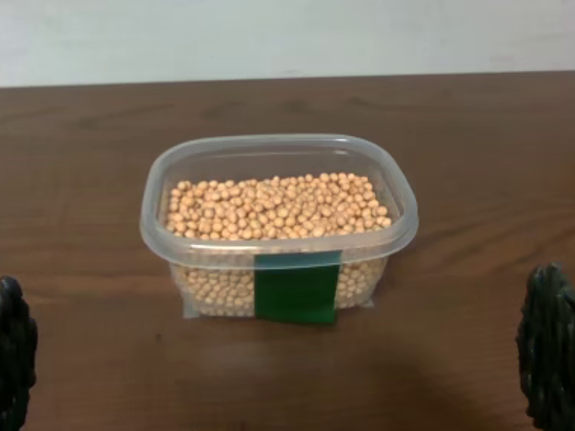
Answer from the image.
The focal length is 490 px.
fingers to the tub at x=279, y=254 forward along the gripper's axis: 13.8 centimetres
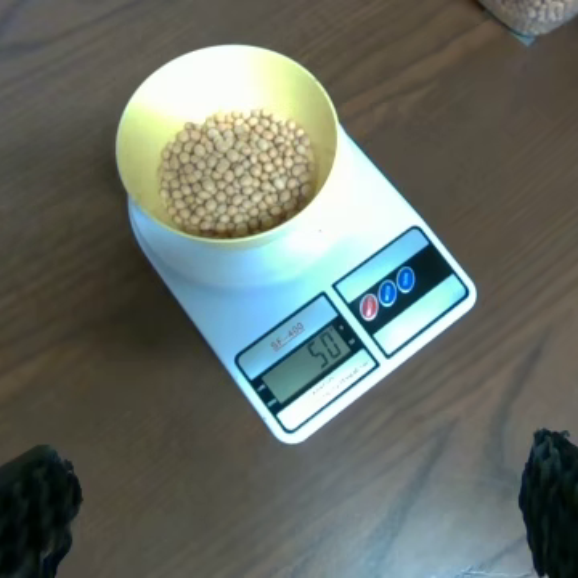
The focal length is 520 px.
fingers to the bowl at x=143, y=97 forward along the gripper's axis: 23.5 centimetres
